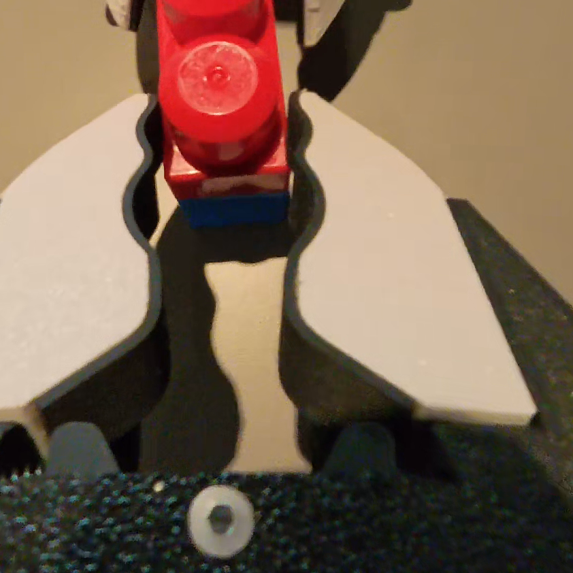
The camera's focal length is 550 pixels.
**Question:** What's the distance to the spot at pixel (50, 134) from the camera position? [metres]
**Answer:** Depth: 0.184 metres.

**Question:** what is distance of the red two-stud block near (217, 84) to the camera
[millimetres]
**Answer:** About 110 millimetres.

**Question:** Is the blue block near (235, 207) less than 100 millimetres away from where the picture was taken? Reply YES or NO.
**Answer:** NO

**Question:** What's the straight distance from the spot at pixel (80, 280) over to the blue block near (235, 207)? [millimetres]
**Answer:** Looks like 80 millimetres.

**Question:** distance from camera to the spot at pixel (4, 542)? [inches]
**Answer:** It's about 2.1 inches away.

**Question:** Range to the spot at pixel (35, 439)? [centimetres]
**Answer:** Approximately 6.6 centimetres.

